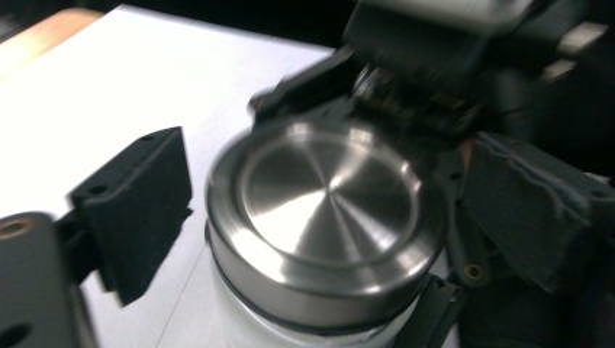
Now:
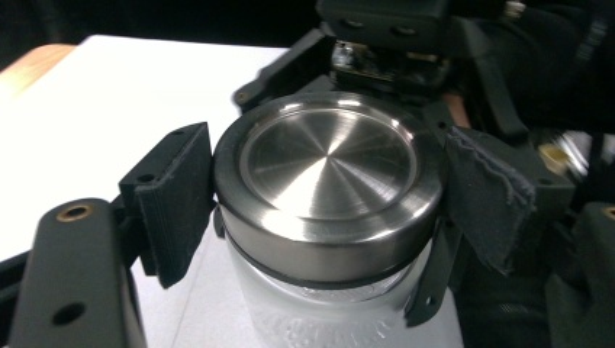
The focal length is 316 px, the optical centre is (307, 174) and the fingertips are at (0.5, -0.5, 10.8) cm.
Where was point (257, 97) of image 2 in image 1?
[273, 107]
